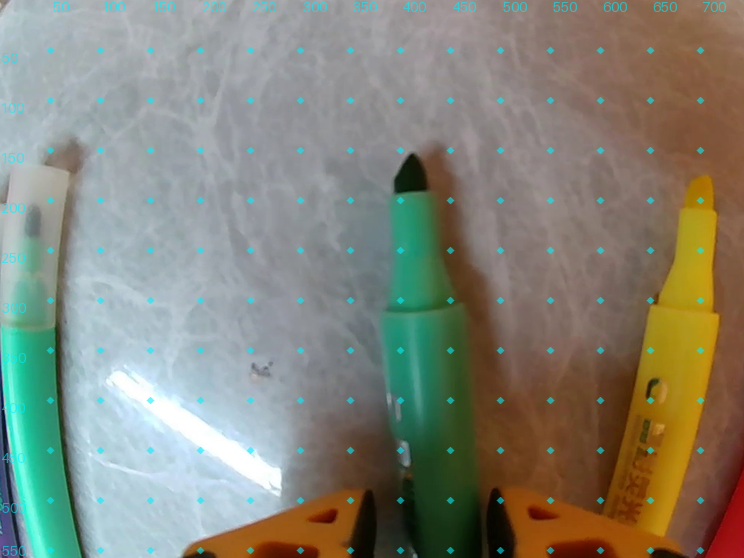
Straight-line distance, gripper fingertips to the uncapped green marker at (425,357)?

3.0 cm

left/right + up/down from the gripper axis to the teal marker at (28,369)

left by 9.0 cm; up by 2.1 cm

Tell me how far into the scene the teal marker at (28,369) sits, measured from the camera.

8.4 cm

